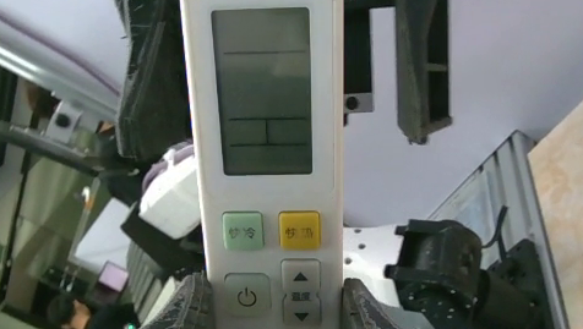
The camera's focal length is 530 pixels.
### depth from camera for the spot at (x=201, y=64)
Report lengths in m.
0.120 m

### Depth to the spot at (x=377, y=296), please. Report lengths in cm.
48.4 cm

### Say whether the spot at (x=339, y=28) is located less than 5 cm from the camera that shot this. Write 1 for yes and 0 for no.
0

